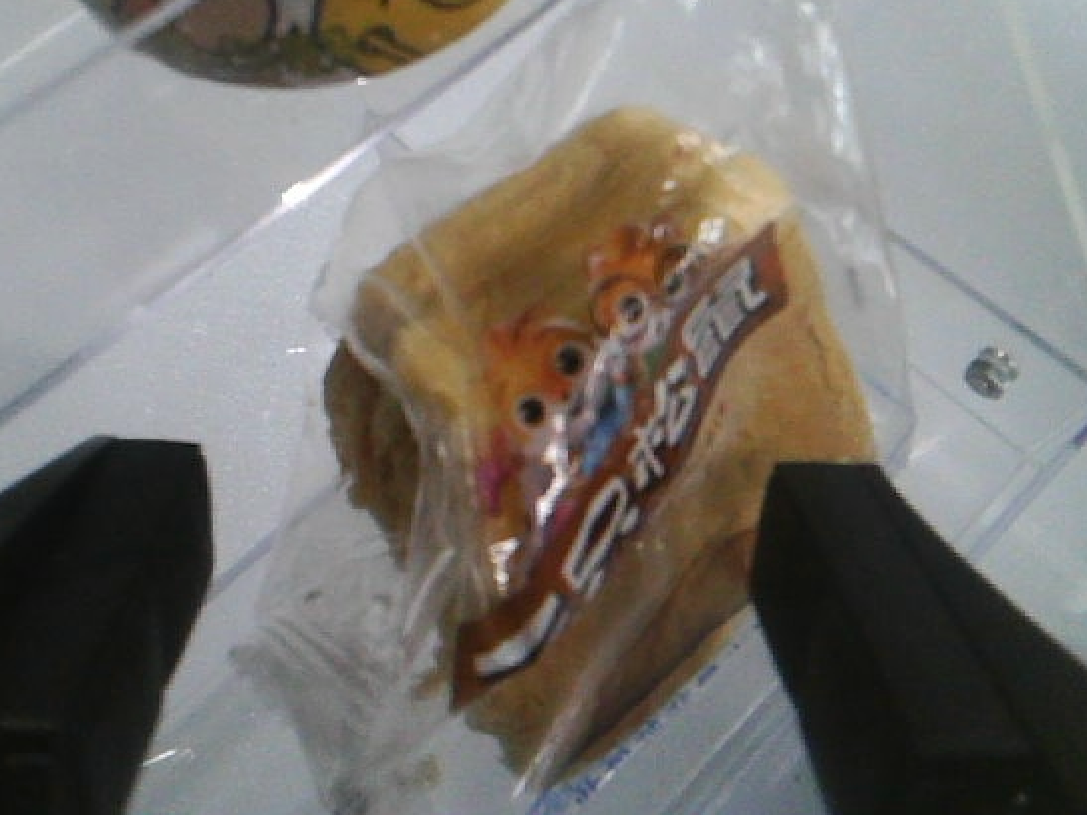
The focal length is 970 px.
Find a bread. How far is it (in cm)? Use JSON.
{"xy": [575, 378], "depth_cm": 11.5}
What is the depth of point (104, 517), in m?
0.095
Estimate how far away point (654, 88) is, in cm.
35.3
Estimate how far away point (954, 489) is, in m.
0.279
